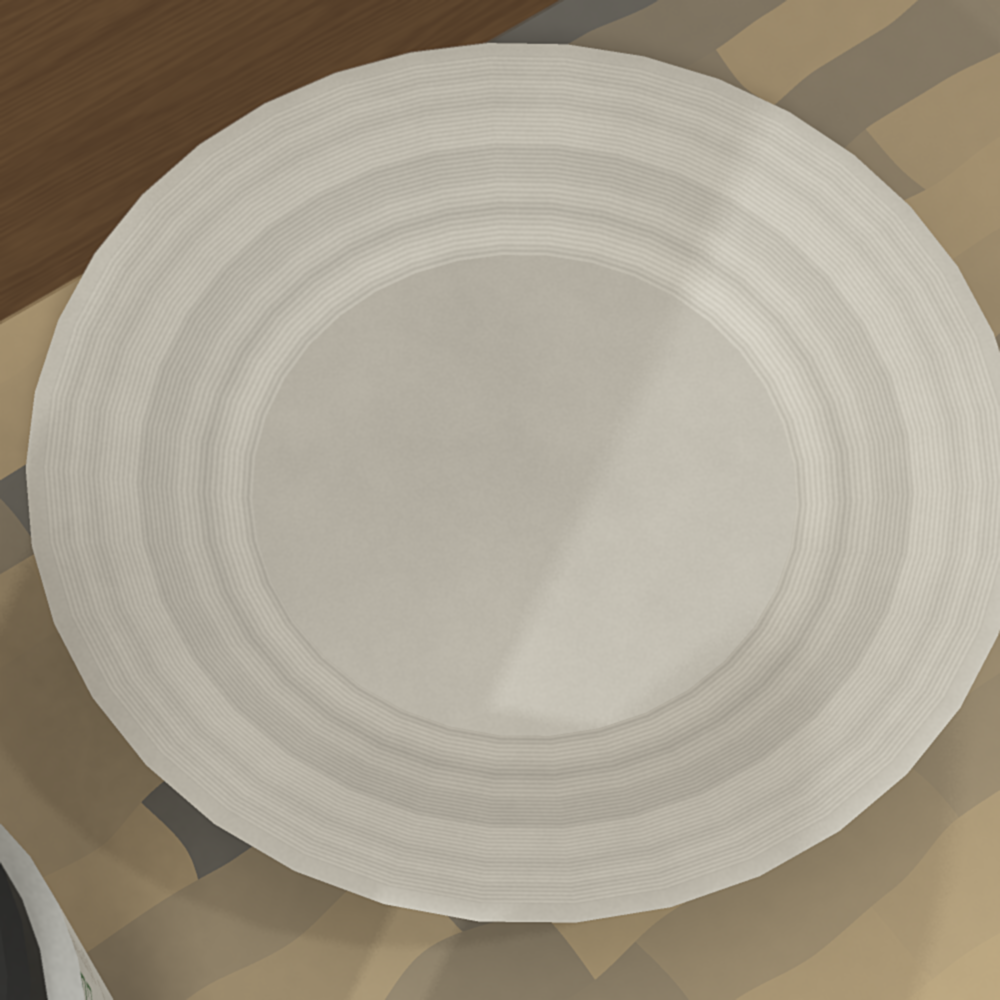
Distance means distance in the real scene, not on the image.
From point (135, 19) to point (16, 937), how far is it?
150.6cm

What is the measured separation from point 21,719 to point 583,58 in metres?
0.172

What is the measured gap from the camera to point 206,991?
36.7cm

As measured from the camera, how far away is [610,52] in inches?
17.08

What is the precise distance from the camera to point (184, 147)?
1595 mm

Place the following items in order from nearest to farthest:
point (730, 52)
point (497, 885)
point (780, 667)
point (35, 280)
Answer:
point (497, 885) < point (780, 667) < point (730, 52) < point (35, 280)

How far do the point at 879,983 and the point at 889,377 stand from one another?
11.5 centimetres

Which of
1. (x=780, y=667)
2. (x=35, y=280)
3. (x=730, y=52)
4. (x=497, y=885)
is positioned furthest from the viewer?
(x=35, y=280)

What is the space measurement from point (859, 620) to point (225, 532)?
0.118 meters

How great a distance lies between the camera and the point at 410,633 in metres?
0.394

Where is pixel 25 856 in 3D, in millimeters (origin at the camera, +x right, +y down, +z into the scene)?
(-54, 41, 244)

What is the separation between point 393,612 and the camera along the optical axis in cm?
39.6

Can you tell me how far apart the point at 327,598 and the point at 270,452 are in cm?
3.3

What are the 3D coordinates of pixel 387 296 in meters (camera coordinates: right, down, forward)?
(-0.023, -0.041, 0.427)

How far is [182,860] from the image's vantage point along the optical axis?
1.239 feet

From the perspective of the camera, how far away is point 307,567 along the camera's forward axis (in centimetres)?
40.0

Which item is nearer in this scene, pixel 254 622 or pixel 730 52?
pixel 254 622

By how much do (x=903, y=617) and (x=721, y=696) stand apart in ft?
0.117

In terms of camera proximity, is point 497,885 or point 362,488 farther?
point 362,488

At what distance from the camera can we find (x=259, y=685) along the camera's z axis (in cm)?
38.2

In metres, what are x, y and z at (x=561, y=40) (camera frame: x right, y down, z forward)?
(0.013, -0.100, 0.463)

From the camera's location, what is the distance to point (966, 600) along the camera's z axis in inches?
15.02
